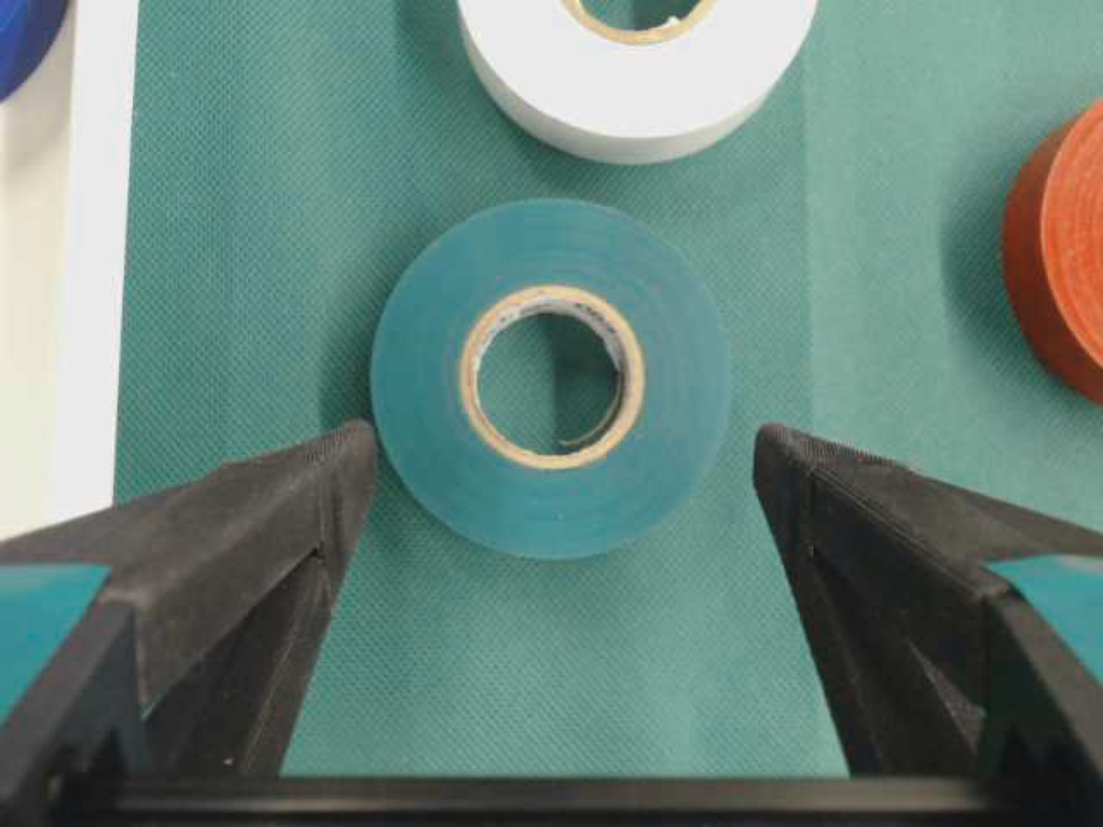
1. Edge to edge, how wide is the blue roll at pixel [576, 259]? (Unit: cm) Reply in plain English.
A grasp on the blue roll at pixel [576, 259] requires a jaw opening of about 7.1 cm.
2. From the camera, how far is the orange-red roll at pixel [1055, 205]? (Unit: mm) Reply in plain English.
The orange-red roll at pixel [1055, 205] lies at roughly 224 mm from the camera.
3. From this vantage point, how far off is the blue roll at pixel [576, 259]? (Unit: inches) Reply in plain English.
The blue roll at pixel [576, 259] sits 8.7 in from the camera.
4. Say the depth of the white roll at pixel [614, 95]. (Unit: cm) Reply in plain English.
From the viewpoint of this photo, the white roll at pixel [614, 95] is 22.2 cm away.
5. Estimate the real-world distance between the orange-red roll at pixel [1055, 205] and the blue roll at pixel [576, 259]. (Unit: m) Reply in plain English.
The vector from the orange-red roll at pixel [1055, 205] to the blue roll at pixel [576, 259] has a length of 0.099 m.
